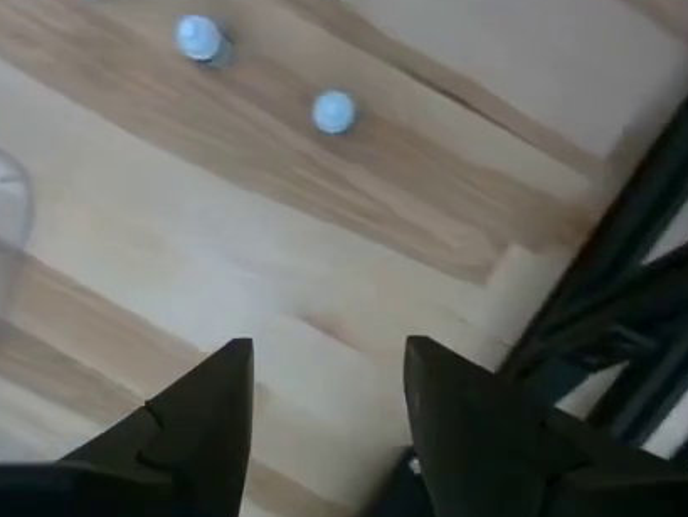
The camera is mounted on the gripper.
Operator: Work out how far the point at (86, 214) is from the camera's viewpoint.
A. 1.016 m
B. 0.283 m
C. 0.537 m
Robot: B
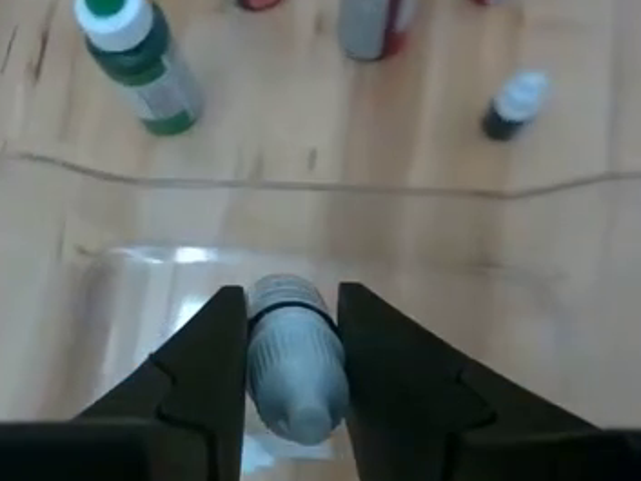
Operator: Work out how far the point at (126, 28) is from the camera's viewpoint.
A. 0.211 m
B. 0.117 m
Robot: A
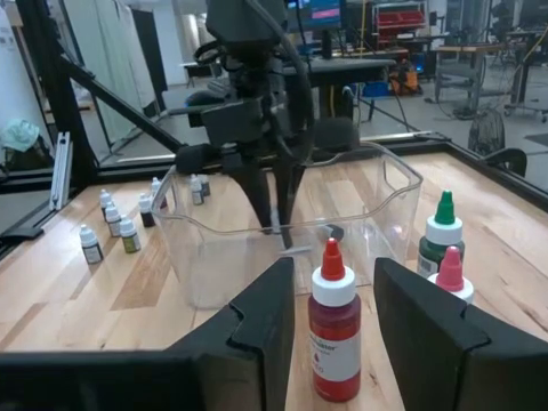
Operator: Work out how far the point at (546, 175) is from the camera's viewpoint.
A. 1.346 m
B. 2.363 m
Robot: B
